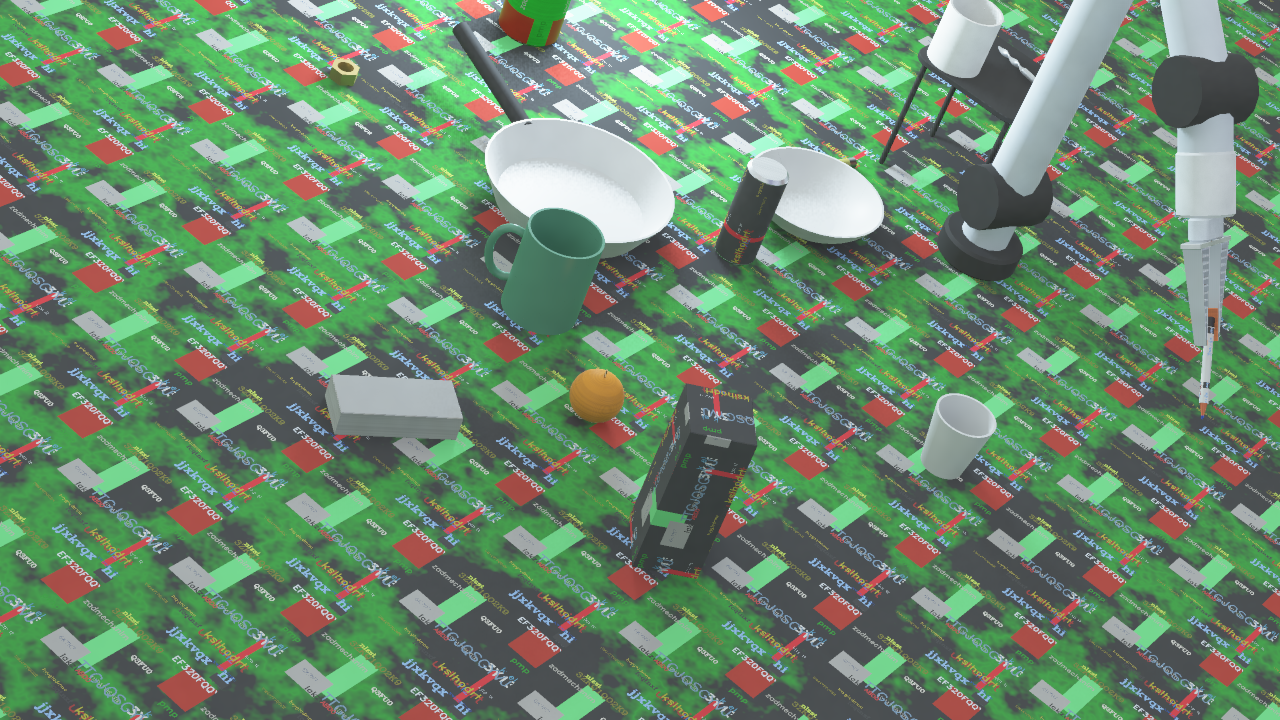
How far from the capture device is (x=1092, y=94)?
3809 millimetres

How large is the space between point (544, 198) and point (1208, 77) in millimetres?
802

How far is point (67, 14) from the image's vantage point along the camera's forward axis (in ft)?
10.449

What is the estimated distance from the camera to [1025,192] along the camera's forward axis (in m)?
3.294

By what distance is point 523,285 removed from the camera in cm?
297.0

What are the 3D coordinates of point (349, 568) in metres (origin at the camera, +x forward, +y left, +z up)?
(2.622, 0.291, -0.209)

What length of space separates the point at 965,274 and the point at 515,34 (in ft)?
2.182

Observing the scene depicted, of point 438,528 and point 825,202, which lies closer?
point 438,528

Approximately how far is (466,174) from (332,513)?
2.127ft

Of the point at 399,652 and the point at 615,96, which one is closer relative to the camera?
the point at 399,652

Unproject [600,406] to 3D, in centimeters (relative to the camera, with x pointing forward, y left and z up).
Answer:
(287.2, 4.3, -5.1)

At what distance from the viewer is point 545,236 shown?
301.6 centimetres

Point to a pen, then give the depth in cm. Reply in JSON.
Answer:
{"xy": [1206, 367], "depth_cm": 305.0}

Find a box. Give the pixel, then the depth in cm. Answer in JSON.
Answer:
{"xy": [393, 407], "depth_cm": 277.5}

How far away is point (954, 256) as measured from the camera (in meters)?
3.348

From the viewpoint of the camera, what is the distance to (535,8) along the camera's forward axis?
3.403 metres

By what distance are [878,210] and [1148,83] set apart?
74.5 centimetres

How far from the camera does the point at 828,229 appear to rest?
333.0 centimetres
